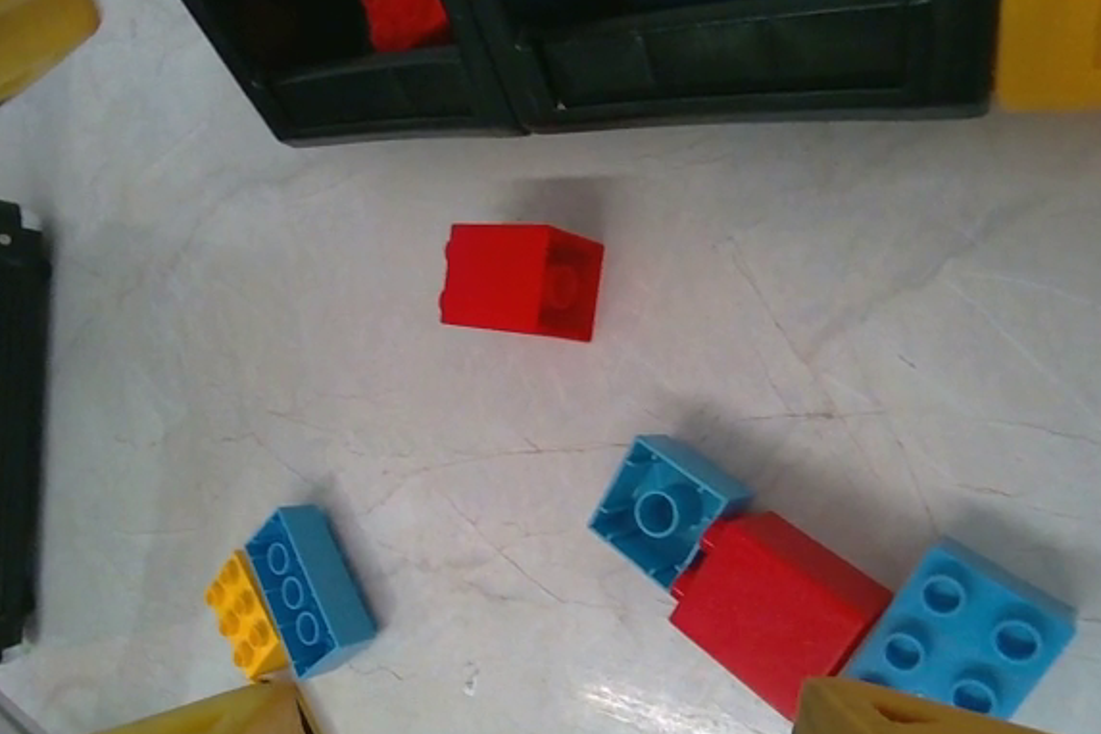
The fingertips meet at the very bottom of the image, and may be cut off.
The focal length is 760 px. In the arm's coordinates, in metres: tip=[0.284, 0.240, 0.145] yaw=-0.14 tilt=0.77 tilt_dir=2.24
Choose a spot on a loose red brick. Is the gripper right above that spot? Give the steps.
Loose red brick: pixel (777, 610)
Going straight down, the gripper lands at: (796, 600)
Offset right in the picture ≈ -0.005 m
Offset up in the picture ≈ -0.003 m
Picture right, in the arm's axes = (cos(yaw), sin(yaw)) = (cos(-0.14), sin(-0.14)) = (0.990, -0.140)
Picture up, in the arm's axes = (-sin(yaw), cos(yaw)) = (0.140, 0.990)
Move = offset right * picture right + offset up * picture up = -0.005 * (0.990, -0.140) + (-0.003) * (0.140, 0.990) = (-0.005, -0.002) m
Goal = tip + move = (0.284, 0.240) + (-0.005, -0.002) = (0.279, 0.238) m
Distance to move = sqrt((-0.005)^2 + (-0.002)^2) = 0.005 m
Lined up (within 0.02 m)? 0.005 < 0.02, so yes
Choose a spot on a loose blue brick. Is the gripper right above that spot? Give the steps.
Loose blue brick: pixel (667, 508)
Going straight down, the gripper lands at: (796, 600)
Offset right in the picture ≈ -0.041 m
Offset up in the picture ≈ 0.019 m
Picture right, in the arm's axes = (cos(yaw), sin(yaw)) = (cos(-0.14), sin(-0.14)) = (0.990, -0.140)
Picture up, in the arm's axes = (-sin(yaw), cos(yaw)) = (0.140, 0.990)
Move = offset right * picture right + offset up * picture up = -0.041 * (0.990, -0.140) + 0.019 * (0.140, 0.990) = (-0.038, 0.025) m
Goal = tip + move = (0.284, 0.240) + (-0.038, 0.025) = (0.246, 0.265) m
Distance to move = sqrt((-0.038)^2 + 0.025^2) = 0.045 m
Lined up (within 0.02 m)? 0.045 >= 0.02, so no
